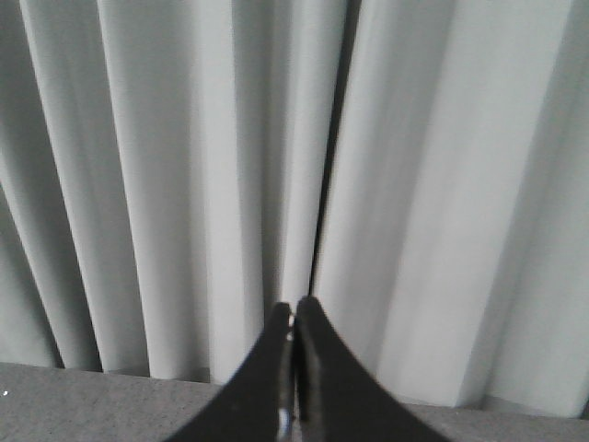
Operator: If you measured straight from point column 560, row 171 to point column 560, row 130 with a ruler, what would you get? Reply in plain English.
Robot: Around 0.064 m, point to point.
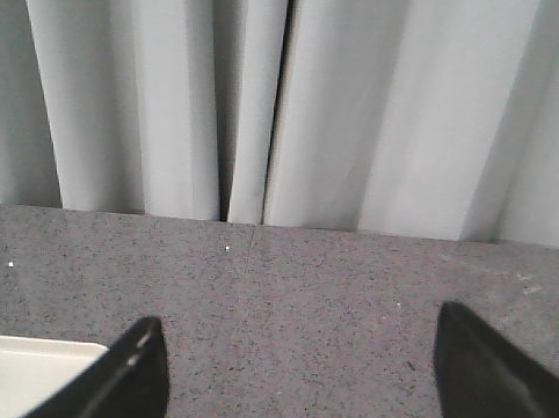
Operator: If you measured straight from point column 135, row 332 to point column 71, row 413 with a ruler, what would you get? Reply in plain English.
Robot: Around 0.026 m, point to point.
